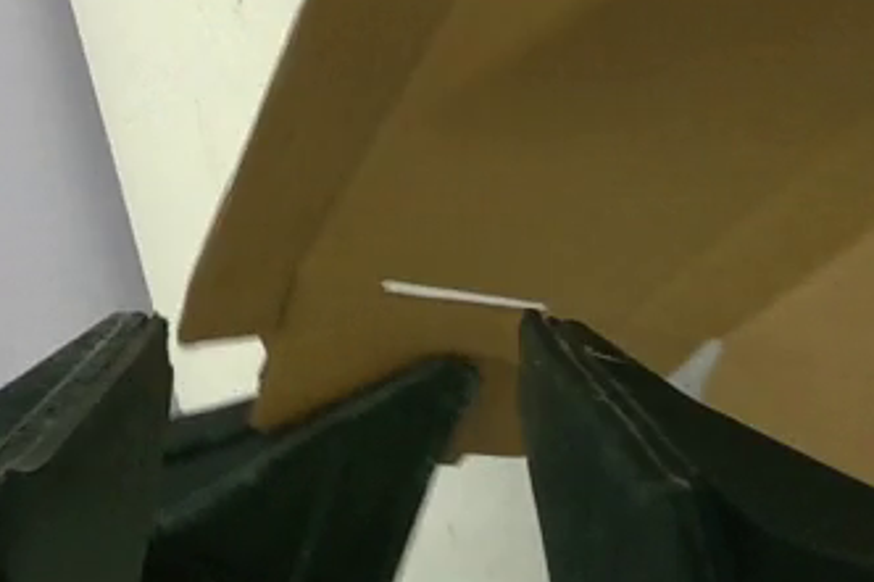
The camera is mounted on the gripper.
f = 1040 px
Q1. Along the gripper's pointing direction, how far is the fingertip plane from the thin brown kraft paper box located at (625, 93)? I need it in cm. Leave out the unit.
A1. 5.5

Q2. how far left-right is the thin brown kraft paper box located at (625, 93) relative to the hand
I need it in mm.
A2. right 55

